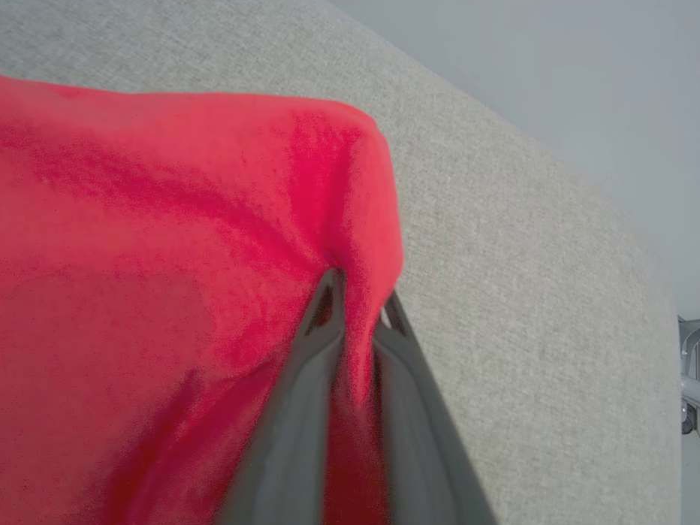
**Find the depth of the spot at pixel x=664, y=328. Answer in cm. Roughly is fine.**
25 centimetres.

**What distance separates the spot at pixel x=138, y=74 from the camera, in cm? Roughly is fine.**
14 centimetres.

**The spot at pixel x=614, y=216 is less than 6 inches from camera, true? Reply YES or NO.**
NO.

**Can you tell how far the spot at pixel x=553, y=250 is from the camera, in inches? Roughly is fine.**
9 inches.

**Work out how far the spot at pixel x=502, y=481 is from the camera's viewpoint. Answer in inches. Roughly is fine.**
6 inches.

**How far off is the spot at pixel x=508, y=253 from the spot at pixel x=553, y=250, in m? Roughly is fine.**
0.04 metres.

